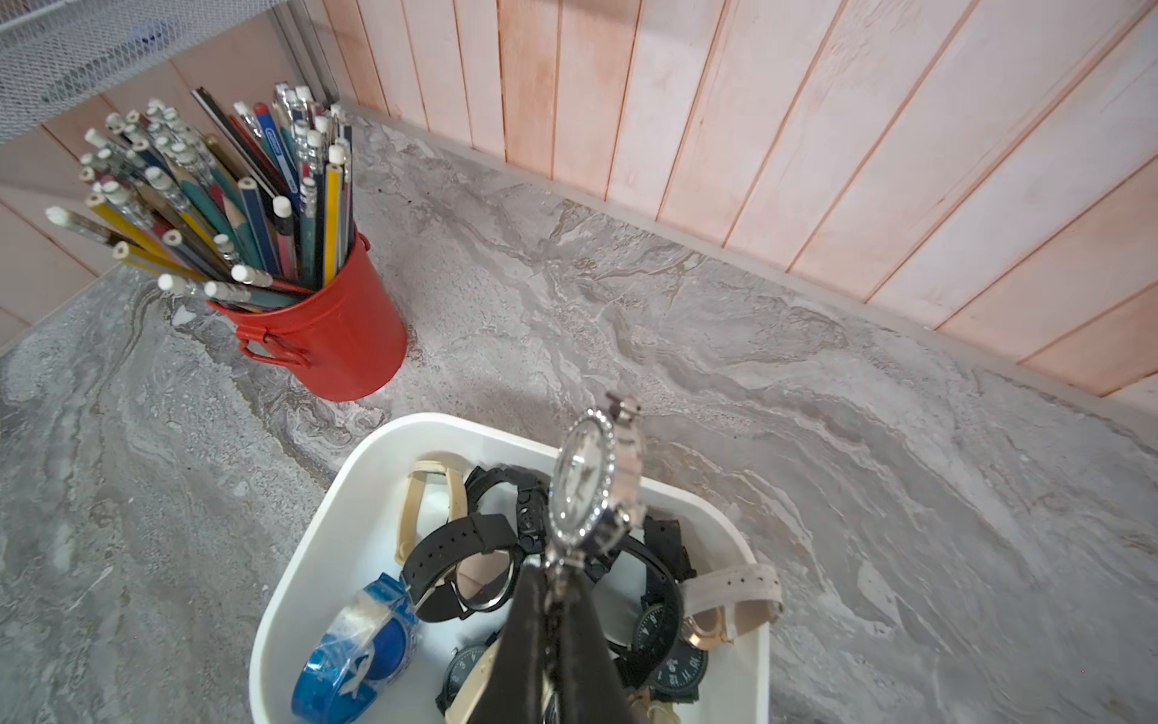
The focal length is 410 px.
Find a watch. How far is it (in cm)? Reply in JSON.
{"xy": [472, 546], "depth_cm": 21.7}
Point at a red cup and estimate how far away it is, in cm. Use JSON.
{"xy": [335, 338], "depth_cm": 27.2}
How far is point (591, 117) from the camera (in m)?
0.411
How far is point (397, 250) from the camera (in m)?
0.413
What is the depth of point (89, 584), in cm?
27.2
